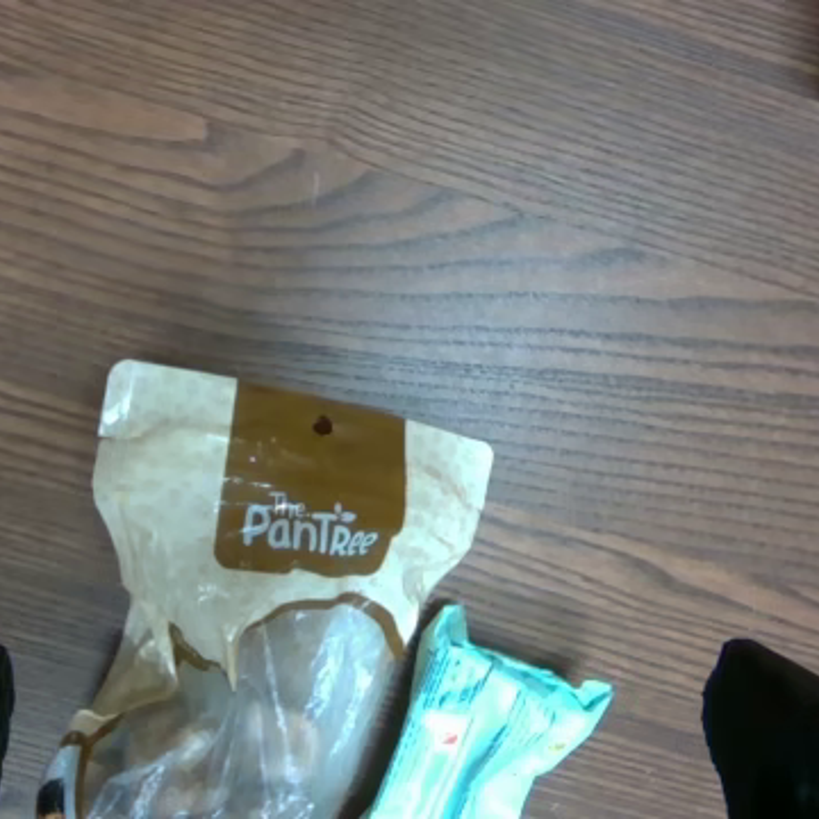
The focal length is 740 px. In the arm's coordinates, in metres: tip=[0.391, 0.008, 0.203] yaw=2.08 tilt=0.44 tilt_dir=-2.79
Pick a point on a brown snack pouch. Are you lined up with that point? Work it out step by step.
Brown snack pouch: at (290, 501)
Spot straight below the gripper: (312, 500)
Error right in the picture ≈ -0.008 m
Error up in the picture ≈ 0.000 m
Picture right, in the arm's axes = (cos(yaw), sin(yaw)) = (cos(2.08), sin(2.08)) = (-0.487, 0.873)
Picture up, in the arm's axes = (-sin(yaw), cos(yaw)) = (-0.873, -0.487)
Move = error right · picture right + error up · picture up = -0.008 · (-0.487, 0.873) + 0.000 · (-0.873, -0.487) = (0.004, -0.007) m
New position = tip + move = (0.391, 0.008) + (0.004, -0.007) = (0.395, 0.001) m
Length of the move = √(0.004² + (-0.007)²) = 0.008 m
Lined up (within 0.02 m)? 0.008 < 0.02, so yes
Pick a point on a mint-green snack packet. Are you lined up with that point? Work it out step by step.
Mint-green snack packet: at (497, 720)
Spot straight below the gripper: (312, 500)
Error right in the picture ≈ 0.069 m
Error up in the picture ≈ -0.084 m
Picture right, in the arm's axes = (cos(yaw), sin(yaw)) = (cos(2.08), sin(2.08)) = (-0.487, 0.873)
Picture up, in the arm's axes = (-sin(yaw), cos(yaw)) = (-0.873, -0.487)
Move = error right · picture right + error up · picture up = 0.069 · (-0.487, 0.873) + (-0.084) · (-0.873, -0.487) = (0.040, 0.101) m
New position = tip + move = (0.391, 0.008) + (0.040, 0.101) = (0.431, 0.109) m
Length of the move = √(0.040² + 0.101²) = 0.109 m
Lined up (within 0.02 m)? 0.109 ≥ 0.02, so no
